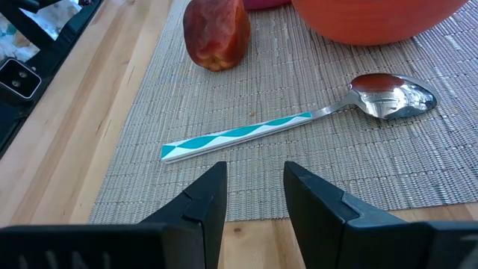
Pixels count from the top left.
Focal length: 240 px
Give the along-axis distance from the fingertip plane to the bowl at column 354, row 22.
About 83 mm, forward only.
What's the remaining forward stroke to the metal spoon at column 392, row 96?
62 mm.
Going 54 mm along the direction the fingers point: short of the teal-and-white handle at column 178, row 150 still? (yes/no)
Yes.
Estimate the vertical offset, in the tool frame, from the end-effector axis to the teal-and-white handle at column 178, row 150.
Move the gripper 24 mm down.
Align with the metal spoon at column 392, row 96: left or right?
right
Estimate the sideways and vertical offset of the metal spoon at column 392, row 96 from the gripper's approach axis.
Move 92 mm right and 23 mm up.
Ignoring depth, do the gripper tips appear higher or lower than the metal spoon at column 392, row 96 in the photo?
In the photo, the gripper tips appear lower than the metal spoon at column 392, row 96.
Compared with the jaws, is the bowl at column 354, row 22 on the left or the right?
I'm going with right.
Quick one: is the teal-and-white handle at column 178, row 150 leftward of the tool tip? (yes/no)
Yes.
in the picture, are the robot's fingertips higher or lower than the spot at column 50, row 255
In the picture, the robot's fingertips appear higher than the spot at column 50, row 255.
